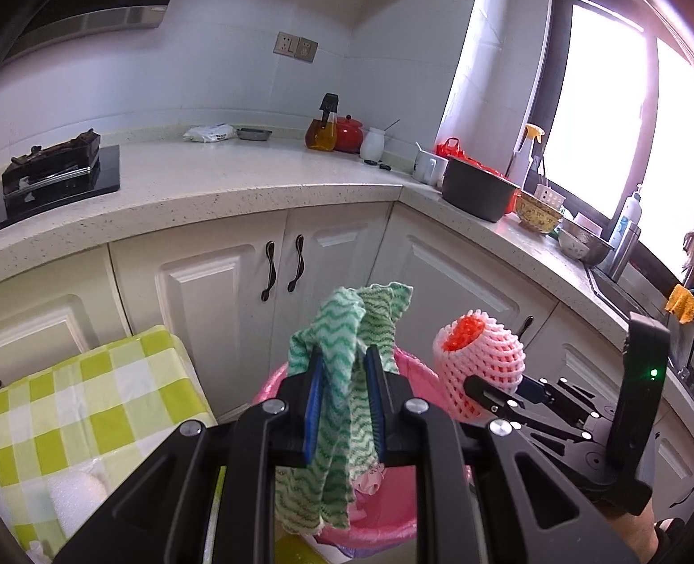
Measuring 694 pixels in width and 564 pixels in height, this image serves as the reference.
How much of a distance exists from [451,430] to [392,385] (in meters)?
0.03

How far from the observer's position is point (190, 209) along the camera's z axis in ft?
0.95

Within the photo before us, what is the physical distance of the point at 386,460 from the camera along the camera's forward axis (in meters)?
0.06

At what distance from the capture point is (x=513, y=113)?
2.555 ft

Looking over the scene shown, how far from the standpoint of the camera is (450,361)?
8.45 inches

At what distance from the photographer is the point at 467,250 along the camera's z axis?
547 mm

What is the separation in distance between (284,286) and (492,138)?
973 mm

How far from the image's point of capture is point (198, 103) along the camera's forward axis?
0.63 metres

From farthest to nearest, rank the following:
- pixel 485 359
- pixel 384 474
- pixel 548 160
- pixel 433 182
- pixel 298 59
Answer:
pixel 548 160, pixel 298 59, pixel 433 182, pixel 384 474, pixel 485 359

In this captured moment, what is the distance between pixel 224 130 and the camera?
64.7 cm

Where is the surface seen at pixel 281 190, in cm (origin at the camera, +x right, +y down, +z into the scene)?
(-9.4, -13.3, 37.8)

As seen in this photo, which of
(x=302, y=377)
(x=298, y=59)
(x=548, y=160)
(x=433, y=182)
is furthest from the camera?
(x=548, y=160)

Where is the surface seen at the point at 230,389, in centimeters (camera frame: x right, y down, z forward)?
(-28.3, 26.0, 59.3)

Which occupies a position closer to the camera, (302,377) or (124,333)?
(302,377)

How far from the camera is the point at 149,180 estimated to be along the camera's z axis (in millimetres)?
304

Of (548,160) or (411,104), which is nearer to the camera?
(411,104)

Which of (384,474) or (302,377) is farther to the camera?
(384,474)

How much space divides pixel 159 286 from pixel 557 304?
27.78 inches

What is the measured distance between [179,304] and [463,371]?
0.41 metres

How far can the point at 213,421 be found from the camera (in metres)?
0.27

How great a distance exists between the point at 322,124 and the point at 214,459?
2.730 feet

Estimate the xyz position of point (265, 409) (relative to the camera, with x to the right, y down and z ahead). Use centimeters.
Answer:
(-2.4, 3.8, 7.3)

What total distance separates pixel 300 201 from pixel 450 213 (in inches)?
12.25
